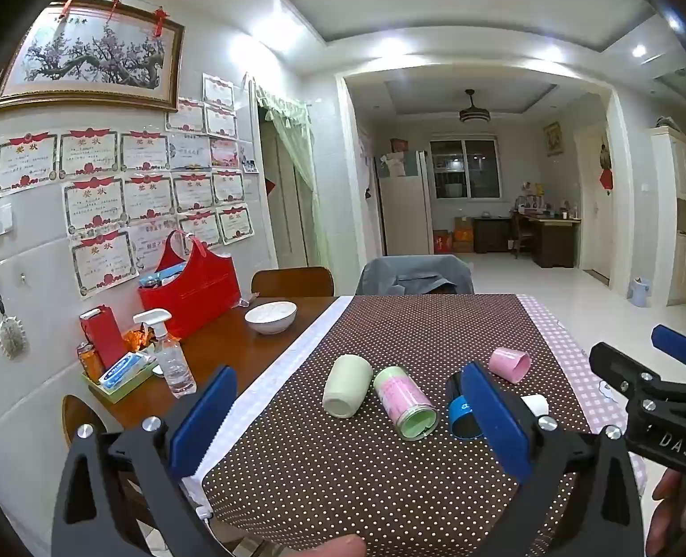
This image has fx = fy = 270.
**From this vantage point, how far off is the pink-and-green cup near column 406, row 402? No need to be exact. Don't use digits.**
thirty-seven centimetres

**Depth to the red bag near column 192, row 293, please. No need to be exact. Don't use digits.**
eighty-nine centimetres

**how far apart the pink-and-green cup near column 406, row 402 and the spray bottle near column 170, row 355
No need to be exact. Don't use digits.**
fifty centimetres

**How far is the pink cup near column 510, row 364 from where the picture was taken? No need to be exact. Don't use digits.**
forty-three centimetres

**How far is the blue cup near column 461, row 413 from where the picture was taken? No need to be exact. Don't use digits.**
thirty-three centimetres

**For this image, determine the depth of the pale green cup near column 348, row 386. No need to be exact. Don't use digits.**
forty-three centimetres

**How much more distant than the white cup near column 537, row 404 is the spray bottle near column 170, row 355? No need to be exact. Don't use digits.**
twenty centimetres

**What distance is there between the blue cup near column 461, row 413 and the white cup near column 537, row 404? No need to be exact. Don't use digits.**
thirteen centimetres

